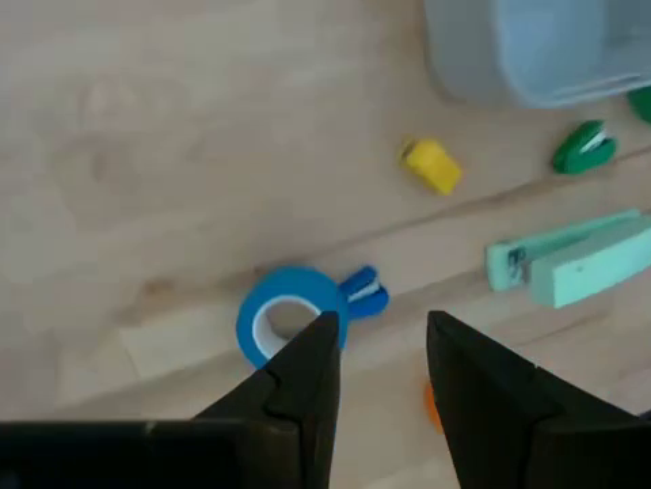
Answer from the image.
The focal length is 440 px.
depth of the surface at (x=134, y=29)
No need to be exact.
22 cm

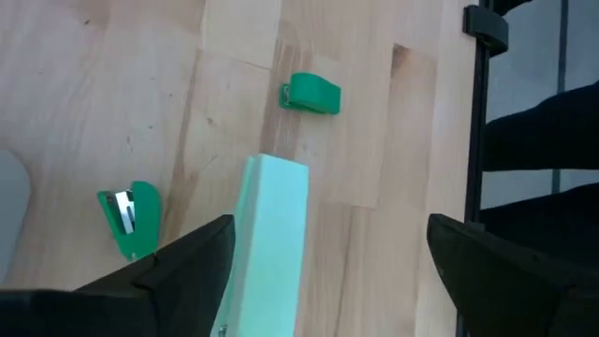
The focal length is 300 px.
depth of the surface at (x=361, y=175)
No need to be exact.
22 cm

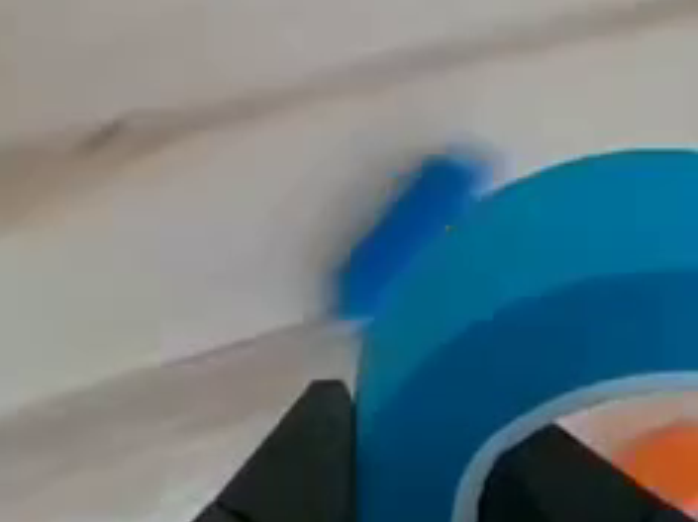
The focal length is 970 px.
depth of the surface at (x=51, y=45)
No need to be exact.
16 cm

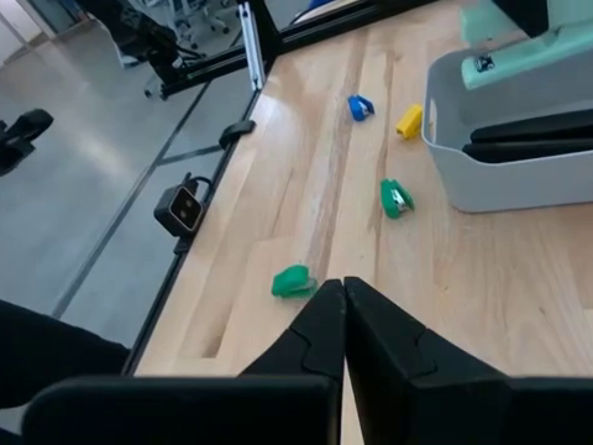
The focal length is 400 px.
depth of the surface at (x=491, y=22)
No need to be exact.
29 cm

